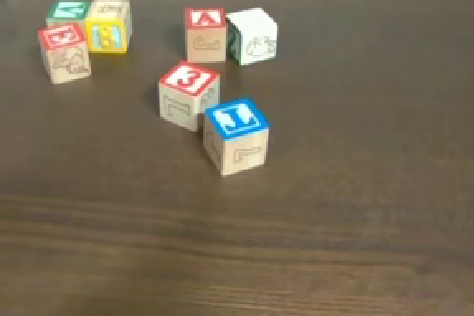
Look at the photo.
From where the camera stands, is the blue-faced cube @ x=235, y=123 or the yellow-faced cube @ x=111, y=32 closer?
The blue-faced cube
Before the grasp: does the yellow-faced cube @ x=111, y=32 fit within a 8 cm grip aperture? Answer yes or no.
Yes
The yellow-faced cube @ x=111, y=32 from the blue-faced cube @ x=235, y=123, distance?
14.8 cm
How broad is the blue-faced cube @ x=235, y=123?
4.0 cm
